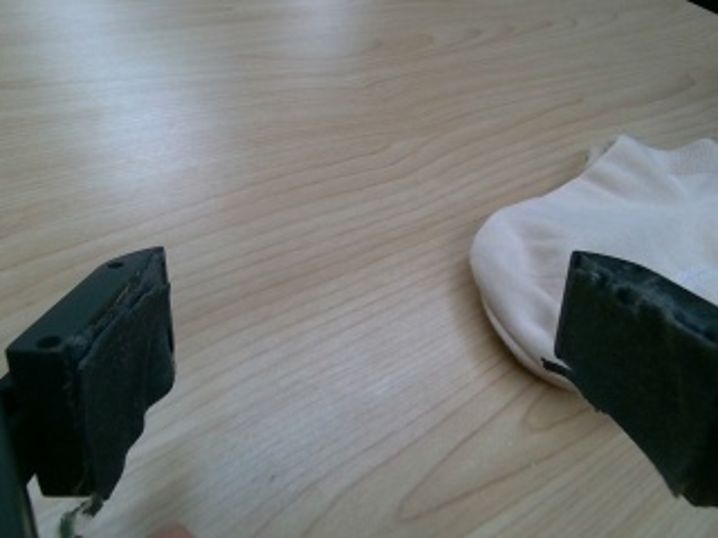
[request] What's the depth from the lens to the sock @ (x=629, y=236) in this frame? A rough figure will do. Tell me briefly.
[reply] Depth: 21 cm.
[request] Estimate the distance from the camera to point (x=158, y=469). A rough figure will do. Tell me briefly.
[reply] 12 cm from the camera.
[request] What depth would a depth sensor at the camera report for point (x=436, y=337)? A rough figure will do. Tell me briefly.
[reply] Around 16 cm.
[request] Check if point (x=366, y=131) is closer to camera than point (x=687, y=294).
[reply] No
